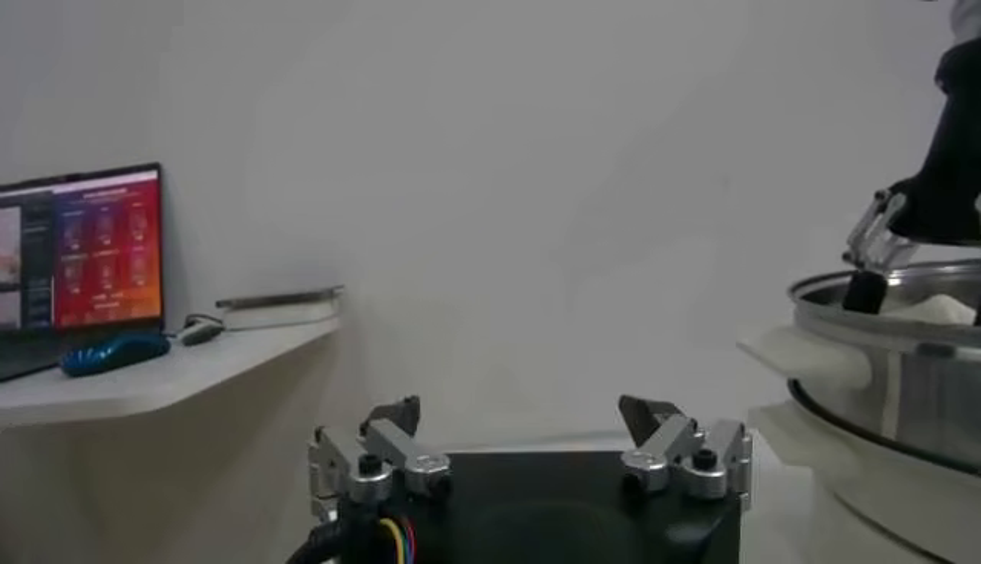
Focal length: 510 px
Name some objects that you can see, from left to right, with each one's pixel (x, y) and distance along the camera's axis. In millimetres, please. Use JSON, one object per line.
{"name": "laptop", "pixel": [82, 255], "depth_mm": 706}
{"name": "blue computer mouse", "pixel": [123, 350], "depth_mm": 478}
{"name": "book", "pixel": [247, 318], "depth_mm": 645}
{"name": "white food item", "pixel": [938, 308], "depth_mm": 355}

